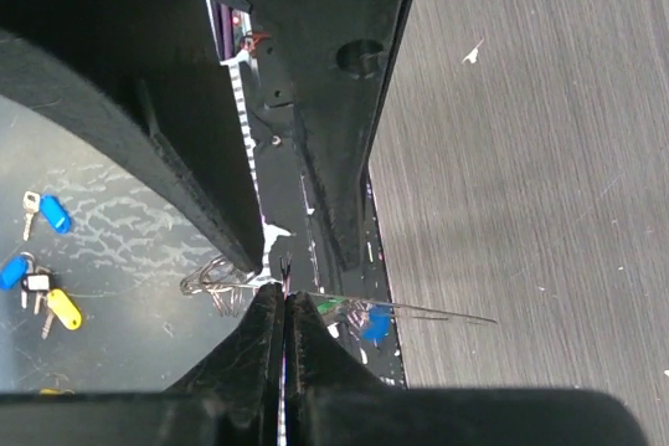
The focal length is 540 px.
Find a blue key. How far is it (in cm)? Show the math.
Position in the image: (52, 210)
Opposite edges: (42, 198), (68, 230)
Size in pixels = sqrt((68 - 42)^2 + (230 - 198)^2) = 41 px
True size ≈ 4.6 cm
Distance from the camera = focal length * true size / size in pixels = 540 * 4.6 / 41 = 60.6 cm
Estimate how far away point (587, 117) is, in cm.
40.1
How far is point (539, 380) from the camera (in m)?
0.414
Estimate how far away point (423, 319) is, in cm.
44.4
